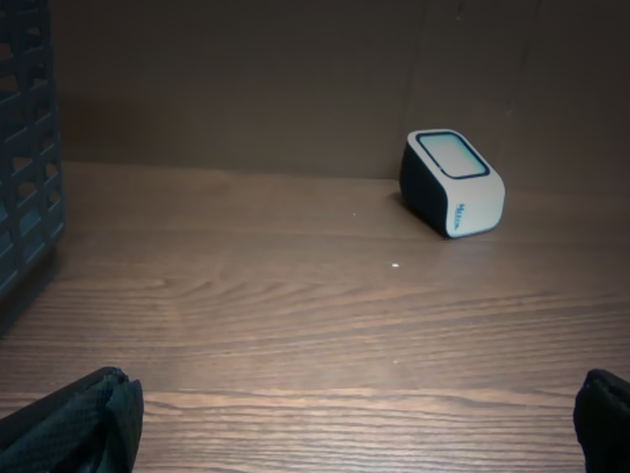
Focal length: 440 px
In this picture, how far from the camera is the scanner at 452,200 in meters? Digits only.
0.475
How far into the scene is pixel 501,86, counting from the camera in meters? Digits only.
0.577
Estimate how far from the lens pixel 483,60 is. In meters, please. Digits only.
0.561
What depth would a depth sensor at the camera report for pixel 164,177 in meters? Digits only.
0.584
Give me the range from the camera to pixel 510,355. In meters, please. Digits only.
0.343
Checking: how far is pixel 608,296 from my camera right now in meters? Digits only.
0.421
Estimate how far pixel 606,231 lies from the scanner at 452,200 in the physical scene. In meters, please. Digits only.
0.241
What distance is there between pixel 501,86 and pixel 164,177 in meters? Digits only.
0.462
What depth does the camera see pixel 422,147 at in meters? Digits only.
0.513
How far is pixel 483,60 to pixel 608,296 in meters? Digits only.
0.330
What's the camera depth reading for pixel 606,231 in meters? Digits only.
0.547
